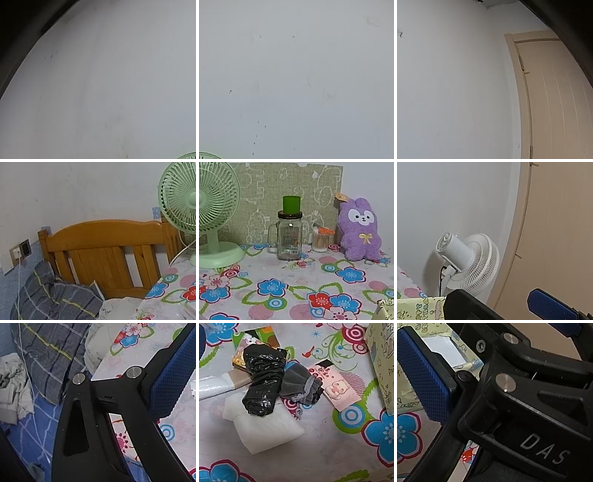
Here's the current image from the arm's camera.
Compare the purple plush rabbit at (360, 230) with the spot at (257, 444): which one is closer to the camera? In this photo, of the purple plush rabbit at (360, 230) and the spot at (257, 444), the one closer to the camera is the spot at (257, 444).
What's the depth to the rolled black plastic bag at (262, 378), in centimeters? The range from the camera to the rolled black plastic bag at (262, 378) is 25.0 cm.
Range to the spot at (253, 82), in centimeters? From the lens, the spot at (253, 82) is about 56.6 cm away.
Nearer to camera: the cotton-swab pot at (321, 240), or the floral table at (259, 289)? Of the cotton-swab pot at (321, 240) and the floral table at (259, 289), the camera is closer to the floral table.
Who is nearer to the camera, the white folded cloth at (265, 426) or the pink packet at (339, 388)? Checking the white folded cloth at (265, 426) against the pink packet at (339, 388), the one with less depth is the white folded cloth.
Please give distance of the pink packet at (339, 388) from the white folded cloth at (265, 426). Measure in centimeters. The vector from the pink packet at (339, 388) to the white folded cloth at (265, 426) has a length of 12.0 cm.
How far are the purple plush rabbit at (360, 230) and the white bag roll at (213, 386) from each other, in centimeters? The distance from the purple plush rabbit at (360, 230) to the white bag roll at (213, 386) is 58.6 cm.
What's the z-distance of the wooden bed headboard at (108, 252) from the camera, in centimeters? Looking through the camera, the wooden bed headboard at (108, 252) is about 69.3 cm away.
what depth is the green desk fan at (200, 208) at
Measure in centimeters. The estimated depth of the green desk fan at (200, 208) from the camera is 50.4 cm.
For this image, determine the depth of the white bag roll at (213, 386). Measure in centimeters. The range from the camera to the white bag roll at (213, 386) is 26.8 cm.
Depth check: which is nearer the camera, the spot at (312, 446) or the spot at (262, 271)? Of the spot at (312, 446) and the spot at (262, 271), the lower depth value goes to the spot at (312, 446).
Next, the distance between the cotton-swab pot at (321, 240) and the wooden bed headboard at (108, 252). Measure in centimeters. The segment joining the cotton-swab pot at (321, 240) and the wooden bed headboard at (108, 252) has a length of 85.9 cm.
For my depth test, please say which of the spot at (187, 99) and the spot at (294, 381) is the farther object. Ranking the spot at (187, 99) and the spot at (294, 381) by depth, the farther comes out as the spot at (187, 99).
